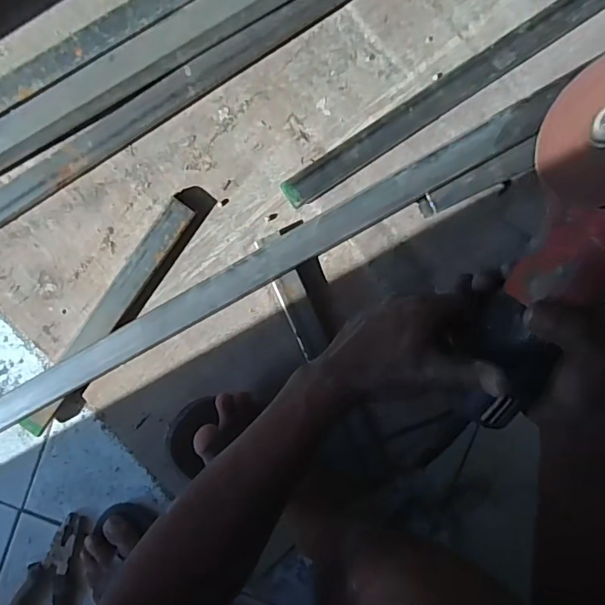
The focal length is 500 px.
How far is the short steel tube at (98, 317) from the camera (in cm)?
60.4
